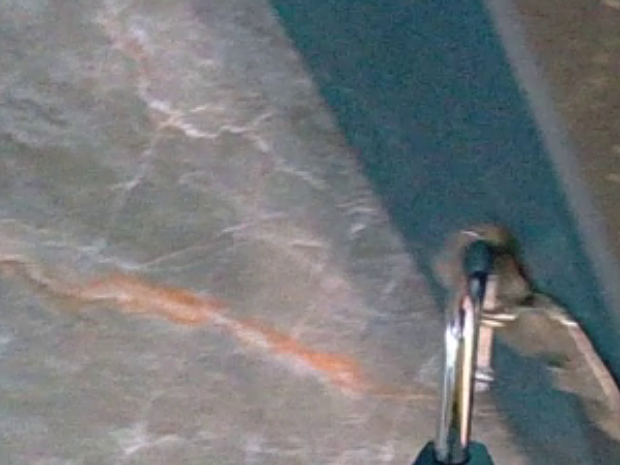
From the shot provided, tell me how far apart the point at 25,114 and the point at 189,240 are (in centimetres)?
3.1

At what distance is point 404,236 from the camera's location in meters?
0.15

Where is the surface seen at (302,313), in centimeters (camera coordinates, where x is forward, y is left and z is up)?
(15.0, 0.1, -1.5)

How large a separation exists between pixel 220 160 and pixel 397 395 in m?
0.06

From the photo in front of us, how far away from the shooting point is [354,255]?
150mm

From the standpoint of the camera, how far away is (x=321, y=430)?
0.16 m

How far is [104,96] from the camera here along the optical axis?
0.424 feet

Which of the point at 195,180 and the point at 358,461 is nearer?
the point at 195,180

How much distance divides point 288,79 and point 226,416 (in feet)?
0.20

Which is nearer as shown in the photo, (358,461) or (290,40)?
(290,40)

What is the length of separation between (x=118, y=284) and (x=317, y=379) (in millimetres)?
41

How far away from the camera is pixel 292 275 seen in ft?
0.48

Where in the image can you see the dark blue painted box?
[342,27]

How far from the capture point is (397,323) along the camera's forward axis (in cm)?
15.7

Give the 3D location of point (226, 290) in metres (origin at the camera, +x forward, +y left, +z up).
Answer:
(0.144, 0.014, -0.010)

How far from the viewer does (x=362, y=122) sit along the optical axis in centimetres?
13.2

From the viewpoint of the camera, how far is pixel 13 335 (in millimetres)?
135
